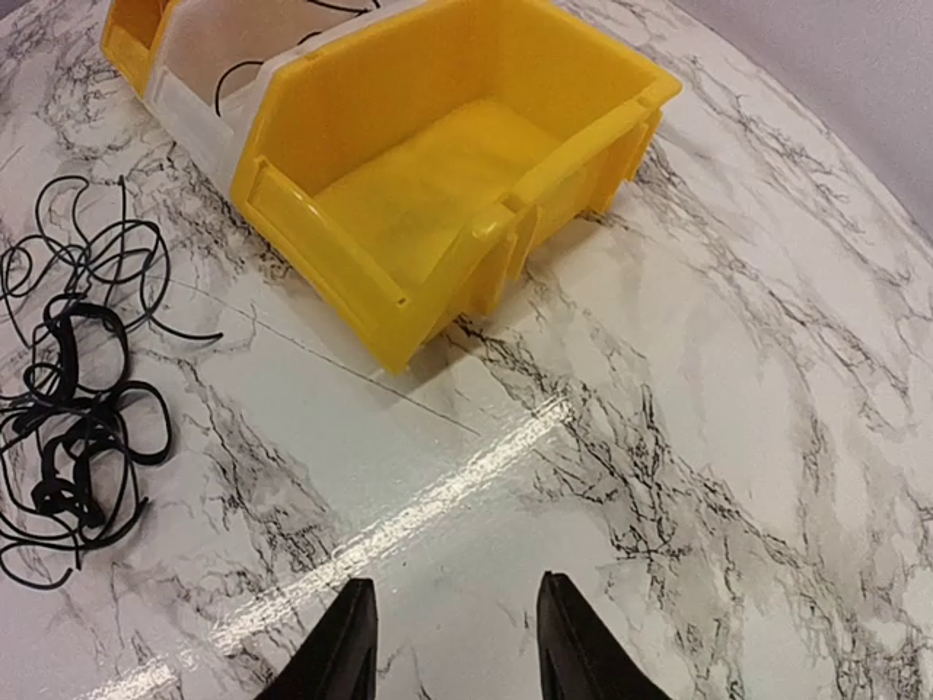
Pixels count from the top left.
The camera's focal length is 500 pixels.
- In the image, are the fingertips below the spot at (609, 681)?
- no
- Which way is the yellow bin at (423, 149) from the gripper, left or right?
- left
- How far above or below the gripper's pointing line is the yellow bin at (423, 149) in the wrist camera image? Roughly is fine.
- 70 millimetres up
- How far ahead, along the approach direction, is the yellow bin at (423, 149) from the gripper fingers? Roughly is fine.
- 222 millimetres
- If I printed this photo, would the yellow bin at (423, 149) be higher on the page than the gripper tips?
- yes
